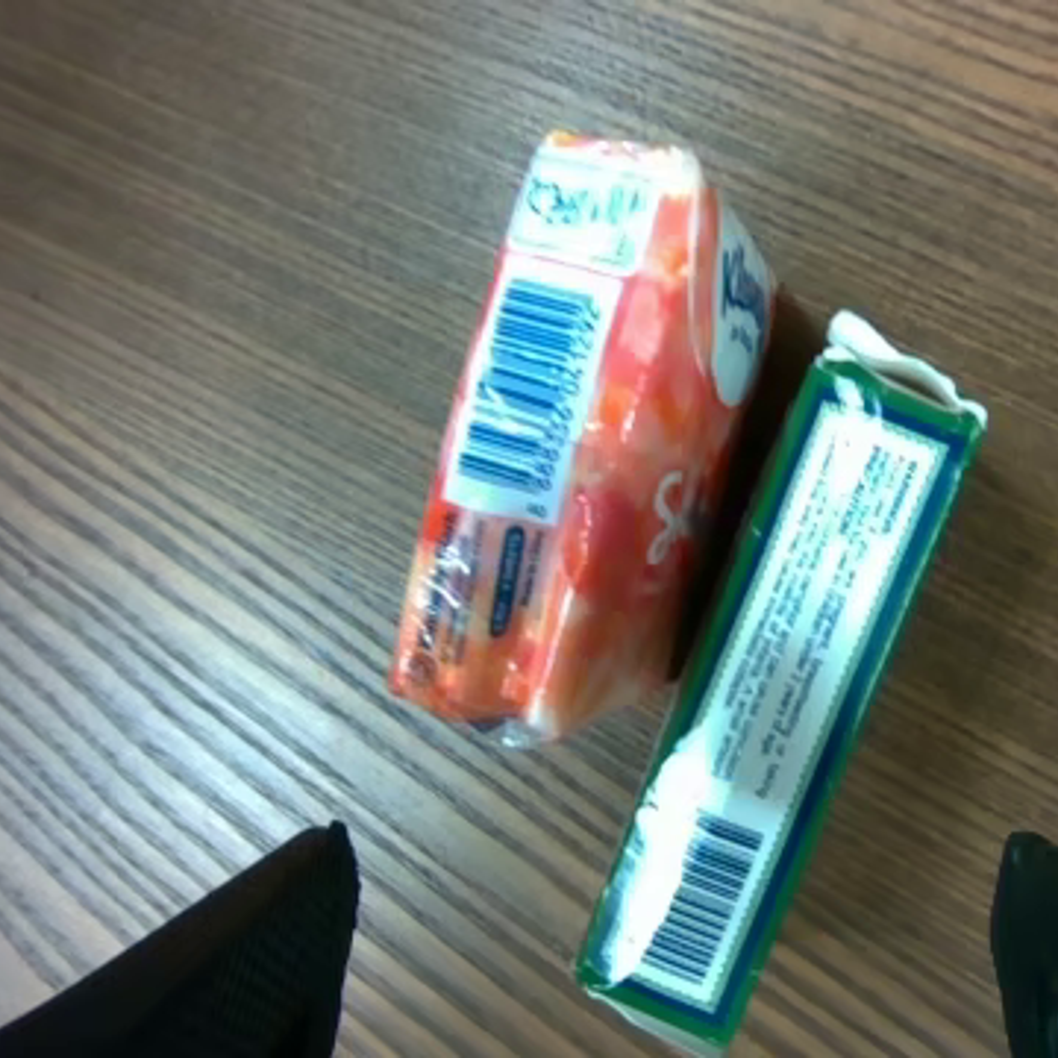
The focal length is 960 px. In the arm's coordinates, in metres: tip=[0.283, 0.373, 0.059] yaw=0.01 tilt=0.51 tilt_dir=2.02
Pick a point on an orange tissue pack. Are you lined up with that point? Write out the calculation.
Orange tissue pack: pixel (580, 442)
Spot straight below the gripper: (732, 791)
Offset right in the image ≈ -0.016 m
Offset up in the image ≈ 0.046 m
Image right, in the arm's axes = (cos(yaw), sin(yaw)) = (cos(0.01), sin(0.01)) = (1.000, 0.010)
Image up, in the arm's axes = (-sin(yaw), cos(yaw)) = (-0.010, 1.000)
Move = offset right × image right + offset up × image up = -0.016 × (1.000, 0.010) + 0.046 × (-0.010, 1.000) = (-0.016, 0.046) m
Goal = tip + move = (0.283, 0.373) + (-0.016, 0.046) = (0.267, 0.419) m
Distance to move = √((-0.016)² + 0.046²) = 0.049 m
Lined up (within 0.02 m)? 0.049 ≥ 0.02, so no
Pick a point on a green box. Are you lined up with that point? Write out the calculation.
Green box: pixel (789, 692)
Spot straight below the gripper: (732, 791)
Offset right in the image ≈ 0.007 m
Offset up in the image ≈ 0.014 m
Image right, in the arm's axes = (cos(yaw), sin(yaw)) = (cos(0.01), sin(0.01)) = (1.000, 0.010)
Image up, in the arm's axes = (-sin(yaw), cos(yaw)) = (-0.010, 1.000)
Move = offset right × image right + offset up × image up = 0.007 × (1.000, 0.010) + 0.014 × (-0.010, 1.000) = (0.007, 0.014) m
Goal = tip + move = (0.283, 0.373) + (0.007, 0.014) = (0.290, 0.387) m
Distance to move = √(0.007² + 0.014²) = 0.016 m
Lined up (within 0.02 m)? 0.016 < 0.02, so yes
